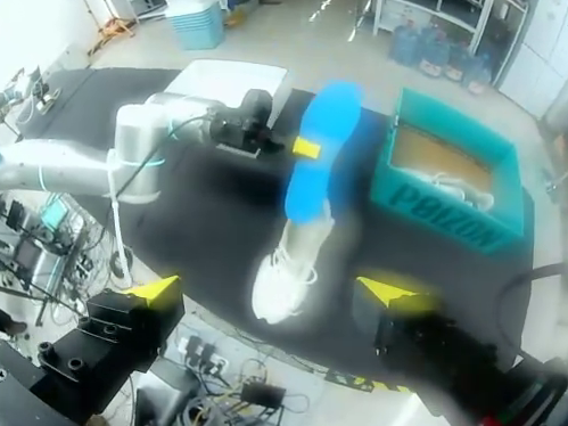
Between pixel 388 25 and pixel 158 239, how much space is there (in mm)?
3007

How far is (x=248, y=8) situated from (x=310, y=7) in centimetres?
88.3

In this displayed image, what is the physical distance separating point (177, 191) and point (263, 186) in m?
0.245

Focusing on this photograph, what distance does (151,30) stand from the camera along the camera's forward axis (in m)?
2.718

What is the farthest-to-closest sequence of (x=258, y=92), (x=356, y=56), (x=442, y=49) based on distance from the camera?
(x=356, y=56), (x=442, y=49), (x=258, y=92)

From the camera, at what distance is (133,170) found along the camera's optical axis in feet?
1.121

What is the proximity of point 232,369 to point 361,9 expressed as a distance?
12.993 ft

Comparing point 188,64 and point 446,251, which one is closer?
point 446,251

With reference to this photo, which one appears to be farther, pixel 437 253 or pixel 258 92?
pixel 437 253

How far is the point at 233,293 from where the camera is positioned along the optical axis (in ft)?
1.694

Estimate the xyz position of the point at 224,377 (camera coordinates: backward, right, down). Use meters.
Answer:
(-0.959, -0.275, 0.819)

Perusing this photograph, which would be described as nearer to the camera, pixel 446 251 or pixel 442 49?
pixel 446 251

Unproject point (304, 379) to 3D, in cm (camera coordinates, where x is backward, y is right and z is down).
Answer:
(-97.4, 11.1, 82.3)

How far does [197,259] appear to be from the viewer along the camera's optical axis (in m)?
0.549

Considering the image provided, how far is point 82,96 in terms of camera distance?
910mm

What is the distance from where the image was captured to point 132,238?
1.897 ft

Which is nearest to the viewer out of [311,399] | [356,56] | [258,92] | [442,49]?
[258,92]

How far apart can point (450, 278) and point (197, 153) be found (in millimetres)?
776

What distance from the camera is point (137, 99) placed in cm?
79.8

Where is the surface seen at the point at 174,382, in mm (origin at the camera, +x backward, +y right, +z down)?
(-821, -482, 793)

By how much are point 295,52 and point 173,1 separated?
1.444 m

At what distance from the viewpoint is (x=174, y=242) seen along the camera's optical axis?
1.861 feet

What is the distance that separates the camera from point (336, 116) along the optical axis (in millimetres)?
358
